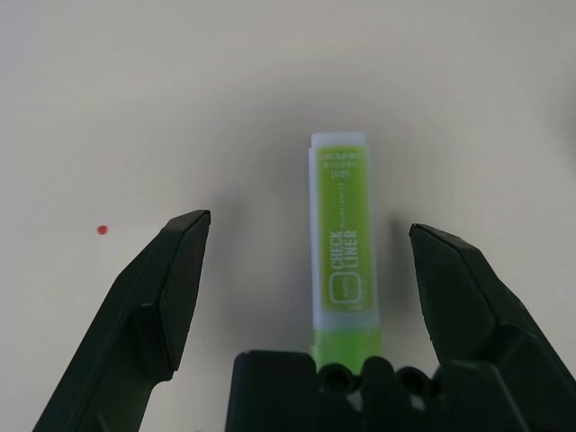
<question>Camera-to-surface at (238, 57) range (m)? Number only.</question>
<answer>0.157</answer>
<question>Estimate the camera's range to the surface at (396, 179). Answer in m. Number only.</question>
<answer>0.142</answer>
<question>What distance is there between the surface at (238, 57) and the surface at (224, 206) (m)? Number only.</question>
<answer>0.068</answer>
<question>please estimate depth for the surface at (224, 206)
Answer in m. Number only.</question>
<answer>0.149</answer>
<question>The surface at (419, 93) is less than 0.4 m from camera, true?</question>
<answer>Yes</answer>
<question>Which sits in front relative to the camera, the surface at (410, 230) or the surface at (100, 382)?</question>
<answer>surface at (100, 382)</answer>
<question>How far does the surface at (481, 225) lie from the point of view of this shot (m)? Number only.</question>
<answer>0.136</answer>
